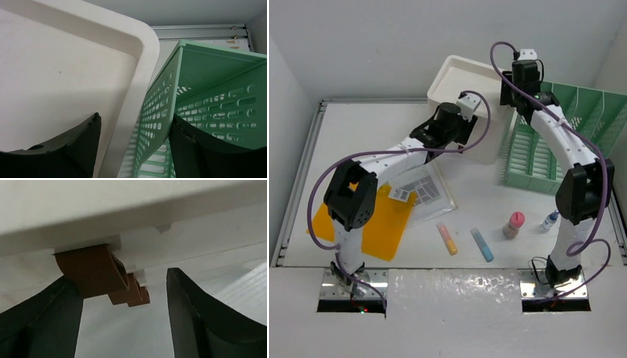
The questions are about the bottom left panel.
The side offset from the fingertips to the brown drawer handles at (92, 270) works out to 0.4 in left.
